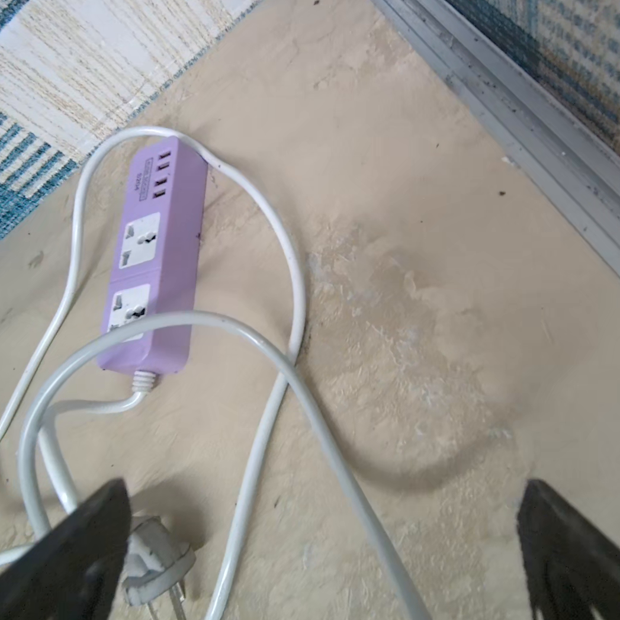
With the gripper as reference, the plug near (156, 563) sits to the left.
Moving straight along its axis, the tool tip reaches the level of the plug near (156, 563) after 5.4 cm.
